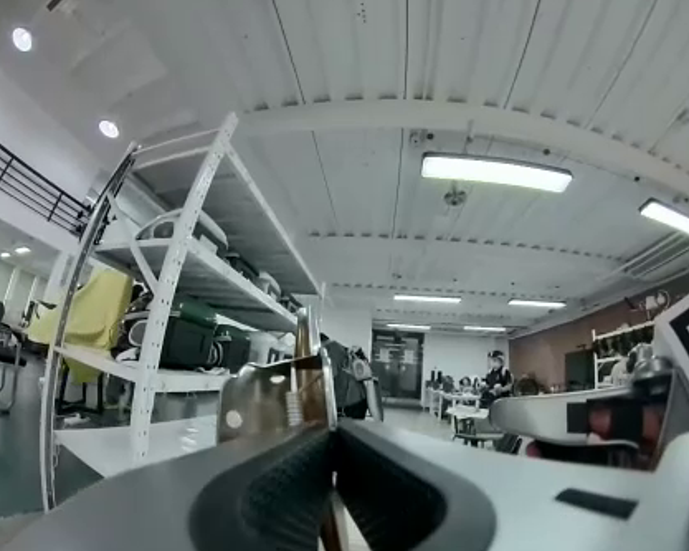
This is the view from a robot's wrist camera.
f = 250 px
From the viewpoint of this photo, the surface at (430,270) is 4.1 m away.
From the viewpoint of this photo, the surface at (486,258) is 3.5 m away.
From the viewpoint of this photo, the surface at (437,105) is 1.5 m away.
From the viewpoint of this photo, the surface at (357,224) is 3.1 m away.
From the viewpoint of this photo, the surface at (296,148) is 2.1 m away.
